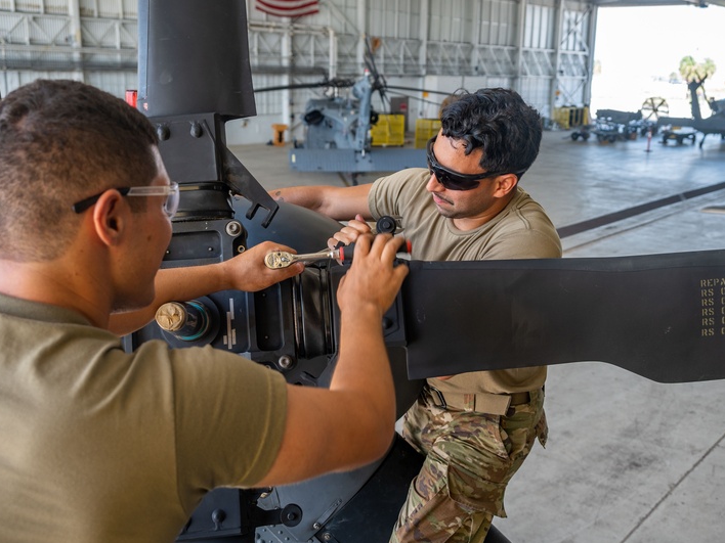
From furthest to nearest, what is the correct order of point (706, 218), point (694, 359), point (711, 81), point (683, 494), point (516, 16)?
point (711, 81), point (516, 16), point (706, 218), point (683, 494), point (694, 359)

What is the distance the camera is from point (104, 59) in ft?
60.9

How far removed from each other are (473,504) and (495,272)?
0.82m

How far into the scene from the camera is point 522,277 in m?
1.67

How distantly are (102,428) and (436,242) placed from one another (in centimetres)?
160

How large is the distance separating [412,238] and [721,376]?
3.85 feet

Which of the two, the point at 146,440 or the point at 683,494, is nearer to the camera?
the point at 146,440

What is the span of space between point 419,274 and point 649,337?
21.4 inches

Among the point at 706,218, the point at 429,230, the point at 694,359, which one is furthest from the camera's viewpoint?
the point at 706,218

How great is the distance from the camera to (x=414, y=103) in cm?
2678

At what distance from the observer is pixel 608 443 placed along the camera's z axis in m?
4.70

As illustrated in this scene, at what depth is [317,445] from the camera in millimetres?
1174

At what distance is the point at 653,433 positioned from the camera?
15.9ft

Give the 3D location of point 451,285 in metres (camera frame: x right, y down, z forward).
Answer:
(0.20, 0.03, 1.68)

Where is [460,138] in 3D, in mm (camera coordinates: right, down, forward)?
(292, -397, 2213)

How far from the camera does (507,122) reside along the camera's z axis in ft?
7.17

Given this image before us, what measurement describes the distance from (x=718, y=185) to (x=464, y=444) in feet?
51.1

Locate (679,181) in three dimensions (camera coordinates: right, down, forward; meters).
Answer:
(7.02, -2.00, 16.20)

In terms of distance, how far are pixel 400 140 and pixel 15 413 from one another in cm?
2118

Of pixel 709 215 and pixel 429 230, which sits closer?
pixel 429 230

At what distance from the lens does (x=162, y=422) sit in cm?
108

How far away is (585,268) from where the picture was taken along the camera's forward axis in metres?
1.66

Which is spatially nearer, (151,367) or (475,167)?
(151,367)
